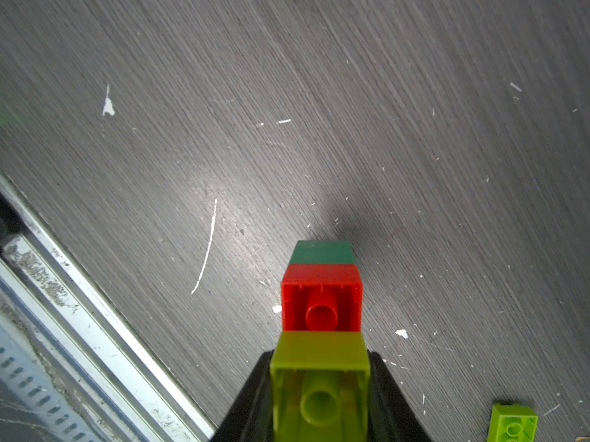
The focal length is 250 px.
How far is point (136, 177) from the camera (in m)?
0.19
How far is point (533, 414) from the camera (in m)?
0.21
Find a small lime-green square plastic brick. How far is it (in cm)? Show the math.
Location: (513, 419)
Opposite edges: (490, 422), (536, 425)
Span in pixels = √((536 − 490)² + (425 − 422)²) = 46 px
Physical span ≈ 3.7 cm
Distance from the camera = focal length × physical span ÷ span in pixels = 250 × 3.7 ÷ 46 = 20.1 cm
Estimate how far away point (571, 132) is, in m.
0.18
